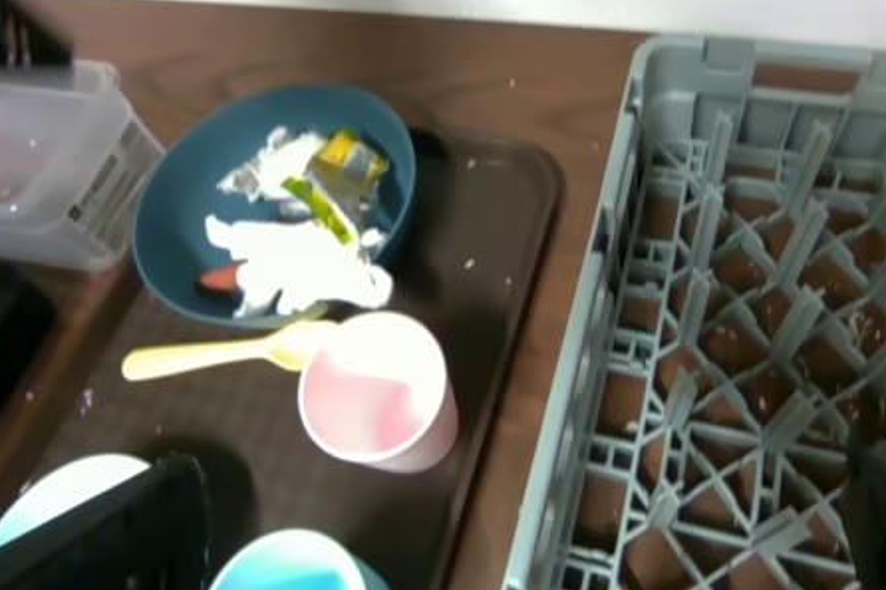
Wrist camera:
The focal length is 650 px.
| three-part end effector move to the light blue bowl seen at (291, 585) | left by 11 cm, down by 21 cm and forward by 16 cm |
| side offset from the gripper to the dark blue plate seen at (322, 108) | left by 14 cm |
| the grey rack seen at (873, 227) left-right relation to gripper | right |
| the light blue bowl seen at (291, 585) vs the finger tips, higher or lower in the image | lower |
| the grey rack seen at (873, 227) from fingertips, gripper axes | right by 23 cm, down by 7 cm and forward by 31 cm |
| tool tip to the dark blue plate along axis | 41 cm |
